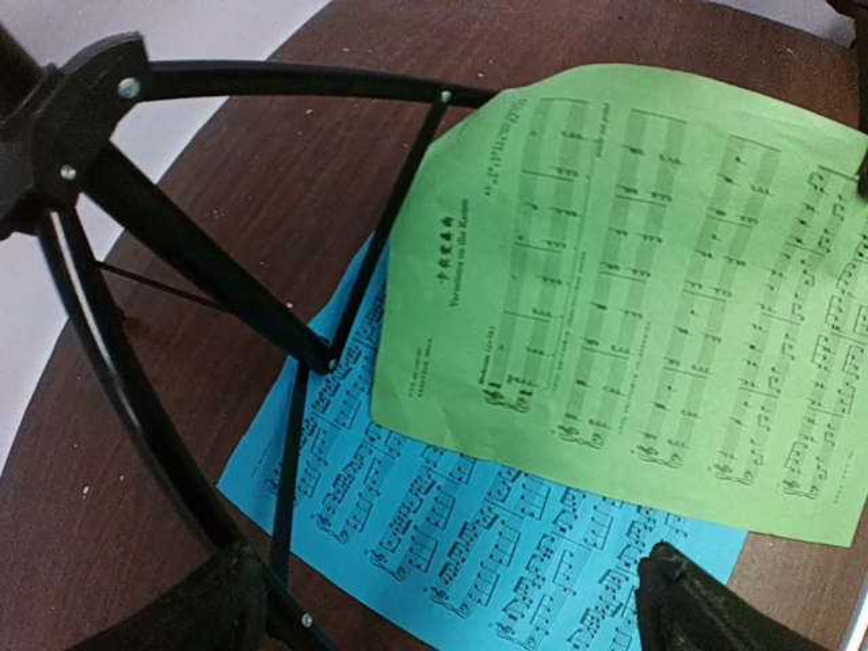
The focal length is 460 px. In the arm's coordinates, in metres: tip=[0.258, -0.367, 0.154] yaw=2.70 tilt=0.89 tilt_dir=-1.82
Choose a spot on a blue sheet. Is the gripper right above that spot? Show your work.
Blue sheet: pixel (461, 543)
Where the gripper would land: (510, 557)
Gap right in the image ≈ -0.026 m
Gap up in the image ≈ 0.009 m
Image right, in the arm's axes = (cos(yaw), sin(yaw)) = (cos(2.70), sin(2.70)) = (-0.904, 0.427)
Image up, in the arm's axes = (-sin(yaw), cos(yaw)) = (-0.427, -0.904)
Move = gap right × image right + gap up × image up = -0.026 × (-0.904, 0.427) + 0.009 × (-0.427, -0.904) = (0.020, -0.019) m
Goal = tip + move = (0.258, -0.367) + (0.020, -0.019) = (0.278, -0.386) m
Distance to move = √(0.020² + (-0.019)²) = 0.028 m
Lined up (within 0.02 m)? 0.028 ≥ 0.02, so no
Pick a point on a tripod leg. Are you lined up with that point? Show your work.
Tripod leg: pixel (204, 271)
Where the gripper would land: (510, 557)
Gap right in the image ≈ -0.100 m
Gap up in the image ≈ 0.099 m
Image right, in the arm's axes = (cos(yaw), sin(yaw)) = (cos(2.70), sin(2.70)) = (-0.904, 0.427)
Image up, in the arm's axes = (-sin(yaw), cos(yaw)) = (-0.427, -0.904)
Move = gap right × image right + gap up × image up = -0.100 × (-0.904, 0.427) + 0.099 × (-0.427, -0.904) = (0.048, -0.132) m
Goal = tip + move = (0.258, -0.367) + (0.048, -0.132) = (0.306, -0.499) m
Distance to move = √(0.048² + (-0.132)²) = 0.140 m
Lined up (within 0.02 m)? 0.140 ≥ 0.02, so no
